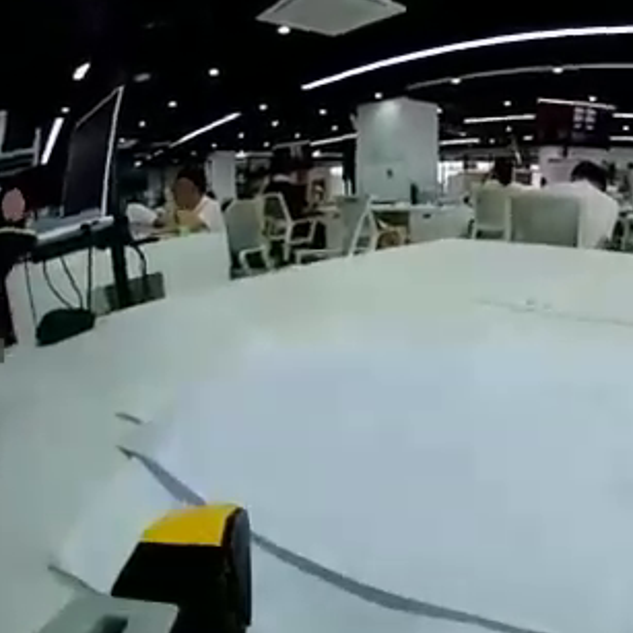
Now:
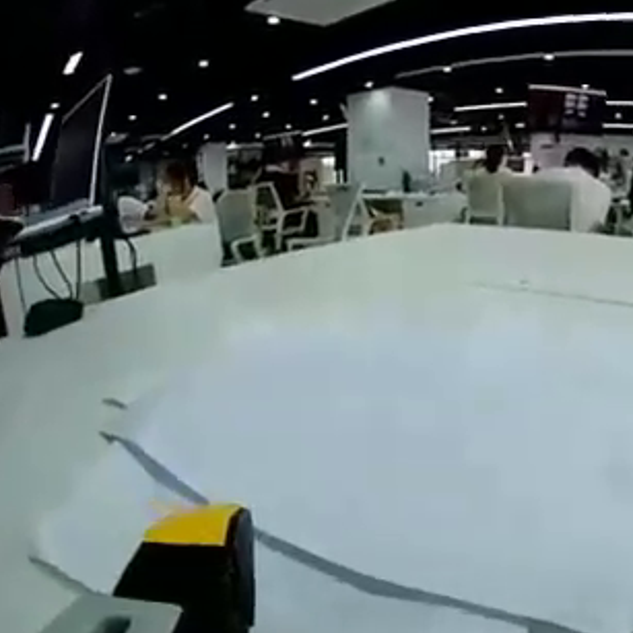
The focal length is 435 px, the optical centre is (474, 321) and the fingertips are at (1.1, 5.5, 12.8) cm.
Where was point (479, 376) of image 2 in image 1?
[484, 395]
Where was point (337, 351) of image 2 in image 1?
[345, 369]
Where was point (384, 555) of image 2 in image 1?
[392, 568]
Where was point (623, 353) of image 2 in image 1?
[627, 373]
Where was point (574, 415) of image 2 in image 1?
[577, 433]
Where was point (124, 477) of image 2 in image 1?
[140, 492]
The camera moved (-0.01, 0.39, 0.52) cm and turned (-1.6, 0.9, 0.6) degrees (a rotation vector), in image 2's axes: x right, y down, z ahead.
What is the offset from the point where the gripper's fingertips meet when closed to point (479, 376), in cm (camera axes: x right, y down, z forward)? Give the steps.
In image 1: (484, 395)
Lens distortion: small
Without the rotation = (484, 395) rotated by (1.6, -0.9, -0.6) degrees = (478, 382)
Parallax in y = 382 - 376 = 6 px, too small to triangulate
Depth by eye: about 28.5 cm
Right of the camera = (x - centre x) * depth / focal length = (479 - 474) * 28.5 / 435 = 0.3 cm
Down from the camera = (y - centre y) * depth / focal length = (376 - 321) * 28.5 / 435 = 3.6 cm
From the fingertips = (right, down, depth) - fingertips = (0.3, 3.6, 28.5) - (1.1, 5.5, 12.8) = (-0.8, -1.9, 15.7) cm
Between the fingers? no
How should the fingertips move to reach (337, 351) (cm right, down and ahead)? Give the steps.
In image 1: (345, 369)
Lens distortion: small
Without the rotation = (345, 369) rotated by (1.6, -0.9, -0.6) degrees = (338, 358)
Parallax in y = 358 - 351 = 7 px, too small to triangulate
Depth by eye: about 32.5 cm
Right of the camera: about -10.7 cm
Down from the camera: about 2.3 cm
From the fingertips = (right, down, depth) - fingertips = (-10.7, 2.3, 32.5) - (1.1, 5.5, 12.8) = (-11.8, -3.2, 19.7) cm
Between the fingers? no
